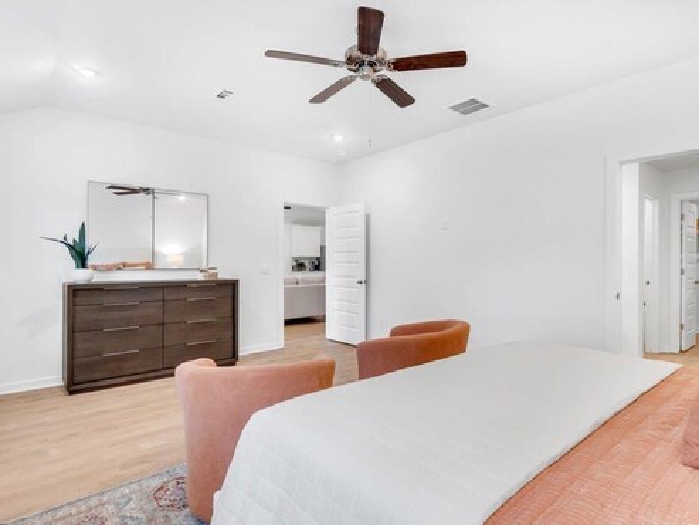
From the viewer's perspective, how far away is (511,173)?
12.9 ft

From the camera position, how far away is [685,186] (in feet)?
16.7

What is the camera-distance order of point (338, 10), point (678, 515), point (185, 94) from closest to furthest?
point (678, 515) → point (338, 10) → point (185, 94)

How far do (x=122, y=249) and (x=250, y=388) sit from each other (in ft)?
10.8

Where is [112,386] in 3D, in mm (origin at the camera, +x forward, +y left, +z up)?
(3834, 2172, -1144)

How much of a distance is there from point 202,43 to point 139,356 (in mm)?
2868

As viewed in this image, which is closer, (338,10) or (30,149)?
(338,10)

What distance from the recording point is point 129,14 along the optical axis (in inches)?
97.2

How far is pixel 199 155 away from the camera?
486 centimetres

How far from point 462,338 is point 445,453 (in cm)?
200

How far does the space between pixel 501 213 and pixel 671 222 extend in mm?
2960

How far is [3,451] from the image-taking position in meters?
2.64

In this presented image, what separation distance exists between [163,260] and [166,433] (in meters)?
2.28

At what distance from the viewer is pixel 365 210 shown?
5.56 metres

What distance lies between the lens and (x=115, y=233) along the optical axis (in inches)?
170

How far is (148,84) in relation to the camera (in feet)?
11.3

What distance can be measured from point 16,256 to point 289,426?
3.86 m

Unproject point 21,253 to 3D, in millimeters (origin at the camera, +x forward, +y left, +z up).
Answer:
(3875, 3005, 85)

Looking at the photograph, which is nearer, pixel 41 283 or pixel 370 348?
pixel 370 348

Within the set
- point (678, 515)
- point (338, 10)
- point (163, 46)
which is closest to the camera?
point (678, 515)

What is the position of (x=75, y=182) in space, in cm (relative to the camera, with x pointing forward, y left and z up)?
(412, 269, 79)

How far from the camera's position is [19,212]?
386 cm
